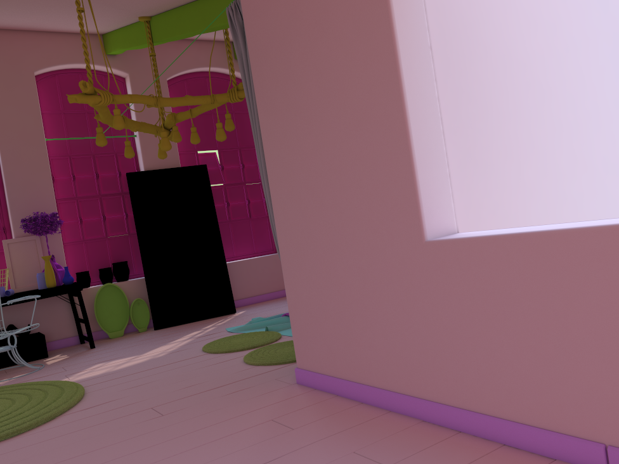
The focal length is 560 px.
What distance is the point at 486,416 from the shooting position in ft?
8.36

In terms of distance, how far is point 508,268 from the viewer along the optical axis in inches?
92.5

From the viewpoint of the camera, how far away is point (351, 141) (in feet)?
10.2

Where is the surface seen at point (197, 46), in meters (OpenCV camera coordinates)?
(-1.70, -2.82, 8.59)

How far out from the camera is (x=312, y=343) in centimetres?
371

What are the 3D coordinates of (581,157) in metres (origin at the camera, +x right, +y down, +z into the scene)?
(1.76, -0.48, 3.65)

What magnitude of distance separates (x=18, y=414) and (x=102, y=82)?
5.30 metres

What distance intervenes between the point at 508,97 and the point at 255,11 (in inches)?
67.8

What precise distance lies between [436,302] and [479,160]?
884mm

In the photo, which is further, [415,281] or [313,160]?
[313,160]

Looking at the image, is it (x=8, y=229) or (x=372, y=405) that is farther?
(x=8, y=229)

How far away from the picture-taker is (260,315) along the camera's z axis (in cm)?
739

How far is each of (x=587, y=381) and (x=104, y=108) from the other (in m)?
4.46

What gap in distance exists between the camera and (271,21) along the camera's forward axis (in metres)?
3.61

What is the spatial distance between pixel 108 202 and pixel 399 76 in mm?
6116

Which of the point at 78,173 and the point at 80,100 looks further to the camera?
the point at 78,173

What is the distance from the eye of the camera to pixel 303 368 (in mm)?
3854

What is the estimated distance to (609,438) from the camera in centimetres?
208

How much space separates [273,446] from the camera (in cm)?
284

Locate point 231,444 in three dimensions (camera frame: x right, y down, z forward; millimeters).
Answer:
(-416, 1128, 2967)

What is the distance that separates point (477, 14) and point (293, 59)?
42.6 inches

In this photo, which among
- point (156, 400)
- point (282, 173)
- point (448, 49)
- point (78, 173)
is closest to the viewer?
point (448, 49)

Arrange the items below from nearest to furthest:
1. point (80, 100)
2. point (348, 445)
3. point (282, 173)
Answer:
point (348, 445) < point (282, 173) < point (80, 100)
